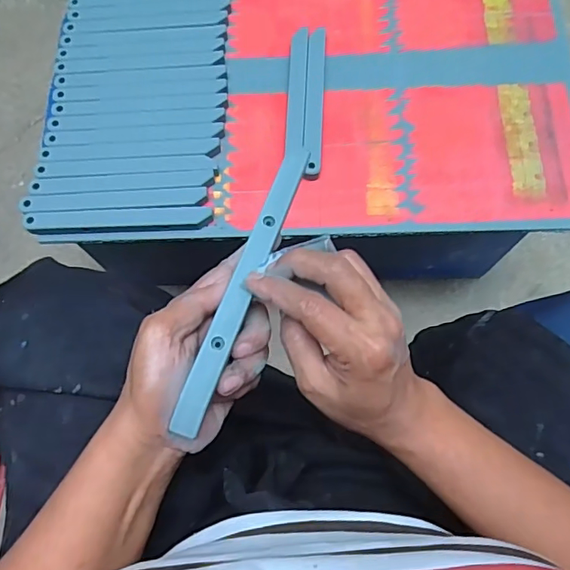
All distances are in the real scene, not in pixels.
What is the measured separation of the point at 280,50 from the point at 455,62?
0.694 feet

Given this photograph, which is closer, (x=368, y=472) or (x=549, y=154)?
(x=368, y=472)

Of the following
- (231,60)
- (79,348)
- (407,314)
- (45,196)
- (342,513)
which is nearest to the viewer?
(342,513)

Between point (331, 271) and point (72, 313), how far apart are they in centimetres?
20.7

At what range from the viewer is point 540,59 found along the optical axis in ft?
1.95

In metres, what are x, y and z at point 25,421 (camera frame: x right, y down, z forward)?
(-0.185, 0.097, 0.357)

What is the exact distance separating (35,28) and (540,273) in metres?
1.07

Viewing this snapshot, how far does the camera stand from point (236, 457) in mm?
396

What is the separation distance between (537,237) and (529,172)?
12.88 inches

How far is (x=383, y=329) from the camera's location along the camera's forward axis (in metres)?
0.27

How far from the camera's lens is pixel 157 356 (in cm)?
26.7

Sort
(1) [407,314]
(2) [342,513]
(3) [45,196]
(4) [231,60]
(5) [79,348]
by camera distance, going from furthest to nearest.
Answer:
1. (1) [407,314]
2. (4) [231,60]
3. (3) [45,196]
4. (5) [79,348]
5. (2) [342,513]

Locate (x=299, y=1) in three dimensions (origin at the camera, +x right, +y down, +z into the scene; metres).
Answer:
(0.019, -0.358, 0.633)

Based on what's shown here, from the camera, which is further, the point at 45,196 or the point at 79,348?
the point at 45,196

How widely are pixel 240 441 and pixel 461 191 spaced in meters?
0.34

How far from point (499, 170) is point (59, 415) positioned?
49.0 centimetres

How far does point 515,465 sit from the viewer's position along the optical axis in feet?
1.00

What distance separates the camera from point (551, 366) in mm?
393

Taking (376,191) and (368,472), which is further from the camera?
(376,191)

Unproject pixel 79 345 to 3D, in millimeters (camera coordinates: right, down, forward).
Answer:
(-147, 43, 358)

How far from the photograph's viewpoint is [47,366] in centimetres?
35.2

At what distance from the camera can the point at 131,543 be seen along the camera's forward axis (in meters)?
0.28

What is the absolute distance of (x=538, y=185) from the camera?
54.0cm
